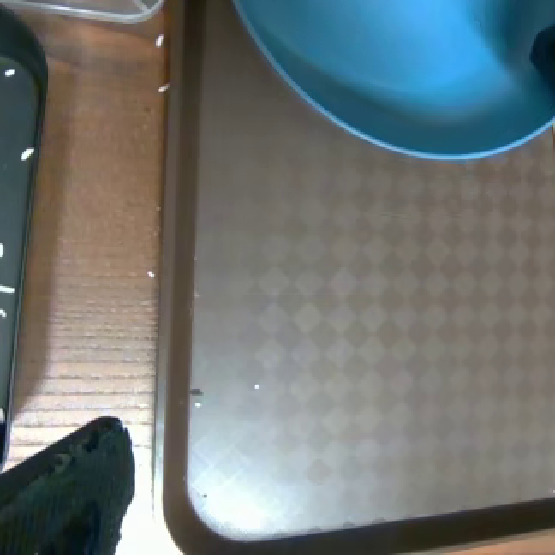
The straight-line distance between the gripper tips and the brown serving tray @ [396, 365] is 8.0 inches.
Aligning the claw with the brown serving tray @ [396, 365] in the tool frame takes 0.8 inches to the right and 4.5 inches down.
